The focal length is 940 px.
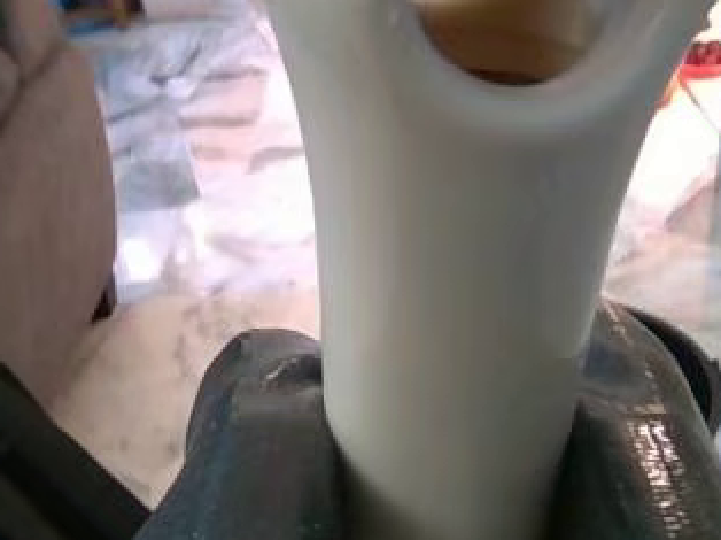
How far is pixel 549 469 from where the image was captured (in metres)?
0.073

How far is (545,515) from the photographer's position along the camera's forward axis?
0.076m

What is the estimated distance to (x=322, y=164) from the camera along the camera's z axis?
6.4 centimetres

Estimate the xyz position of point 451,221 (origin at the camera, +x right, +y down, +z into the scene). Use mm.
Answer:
(6, -3, 60)

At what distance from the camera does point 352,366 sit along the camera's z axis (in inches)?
2.70

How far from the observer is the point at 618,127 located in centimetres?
6.3

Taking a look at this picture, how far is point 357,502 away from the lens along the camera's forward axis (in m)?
0.075

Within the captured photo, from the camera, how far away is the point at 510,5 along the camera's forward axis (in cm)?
6.8

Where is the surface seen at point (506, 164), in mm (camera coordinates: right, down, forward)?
(9, -7, 59)

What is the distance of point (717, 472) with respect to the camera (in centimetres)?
7.0

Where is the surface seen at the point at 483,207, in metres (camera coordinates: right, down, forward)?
(0.008, -0.004, 0.060)

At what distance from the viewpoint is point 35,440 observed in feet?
3.035
